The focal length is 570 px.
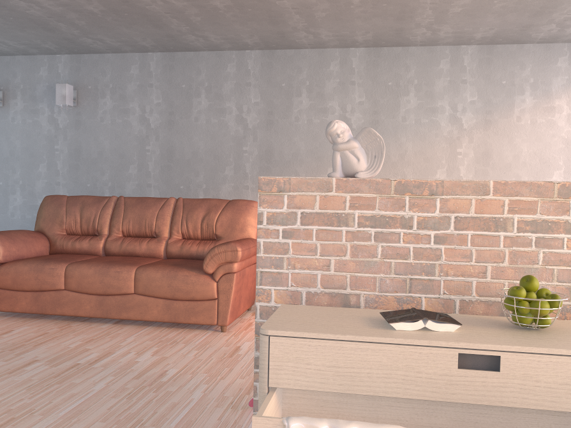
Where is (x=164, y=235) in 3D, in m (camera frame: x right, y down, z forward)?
(-1.03, 0.19, 4.83)

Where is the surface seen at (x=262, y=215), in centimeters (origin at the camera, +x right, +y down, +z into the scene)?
(-8, 1, 204)

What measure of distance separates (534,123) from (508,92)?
0.38m

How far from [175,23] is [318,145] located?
1770 mm

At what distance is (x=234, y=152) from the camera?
5.79m

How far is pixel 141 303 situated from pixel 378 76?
314 cm

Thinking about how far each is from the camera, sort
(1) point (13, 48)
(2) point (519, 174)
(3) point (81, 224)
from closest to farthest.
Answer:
(3) point (81, 224) < (2) point (519, 174) < (1) point (13, 48)

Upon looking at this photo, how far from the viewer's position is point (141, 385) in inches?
114

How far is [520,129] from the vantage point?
17.5 ft

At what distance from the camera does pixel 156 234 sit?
15.9ft

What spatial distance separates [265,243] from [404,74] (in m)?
3.96

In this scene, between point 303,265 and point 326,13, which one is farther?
point 326,13

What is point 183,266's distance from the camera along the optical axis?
4.21 m

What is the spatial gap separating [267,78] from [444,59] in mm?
1725

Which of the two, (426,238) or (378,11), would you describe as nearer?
(426,238)

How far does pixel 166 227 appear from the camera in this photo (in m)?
4.84

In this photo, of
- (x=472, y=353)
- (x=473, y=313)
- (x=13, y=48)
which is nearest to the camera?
(x=472, y=353)

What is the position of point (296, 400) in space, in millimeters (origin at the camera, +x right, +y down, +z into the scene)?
(33, 564, 1709)

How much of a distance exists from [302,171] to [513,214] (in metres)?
3.86

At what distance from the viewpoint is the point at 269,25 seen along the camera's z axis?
16.1ft

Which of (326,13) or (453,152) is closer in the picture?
(326,13)

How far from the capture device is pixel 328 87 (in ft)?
18.4

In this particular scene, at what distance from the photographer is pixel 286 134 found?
5702 mm
